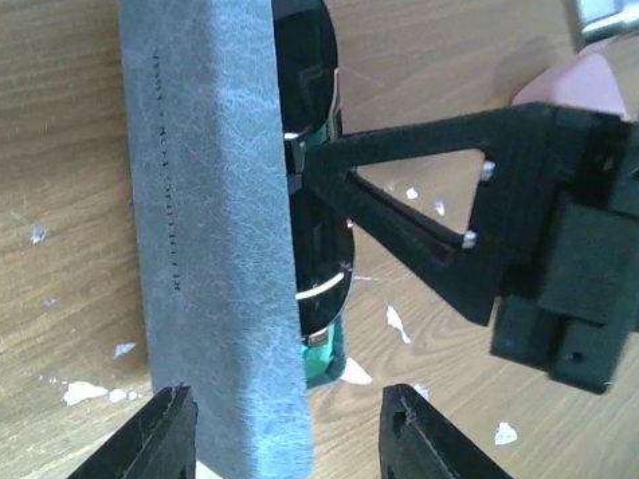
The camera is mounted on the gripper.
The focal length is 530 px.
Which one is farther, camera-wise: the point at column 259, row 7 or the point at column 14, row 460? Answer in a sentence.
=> My answer is the point at column 14, row 460.
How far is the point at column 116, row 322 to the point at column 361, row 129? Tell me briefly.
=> Somewhere around 13.8 cm.
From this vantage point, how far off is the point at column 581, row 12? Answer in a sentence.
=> That's 14.1 cm.
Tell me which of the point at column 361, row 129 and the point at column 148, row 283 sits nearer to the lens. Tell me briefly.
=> Going with the point at column 148, row 283.
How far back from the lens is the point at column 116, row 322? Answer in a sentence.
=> It's about 18.0 cm away.
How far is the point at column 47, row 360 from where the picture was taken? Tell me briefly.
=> Depth: 16.7 cm.
